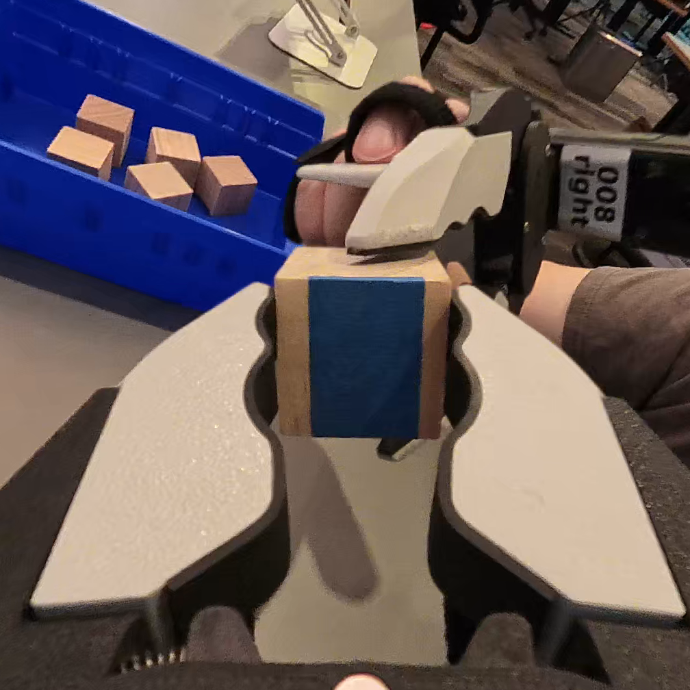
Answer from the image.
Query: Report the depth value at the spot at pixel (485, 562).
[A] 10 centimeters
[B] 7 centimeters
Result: [B]
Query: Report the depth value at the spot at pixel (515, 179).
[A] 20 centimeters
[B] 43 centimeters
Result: [A]
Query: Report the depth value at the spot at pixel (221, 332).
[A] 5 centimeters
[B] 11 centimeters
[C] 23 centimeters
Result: [B]
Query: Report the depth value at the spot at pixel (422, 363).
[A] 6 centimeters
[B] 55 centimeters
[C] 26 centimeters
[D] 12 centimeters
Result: [D]
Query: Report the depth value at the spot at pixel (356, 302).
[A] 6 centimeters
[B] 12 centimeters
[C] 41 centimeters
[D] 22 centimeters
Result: [B]
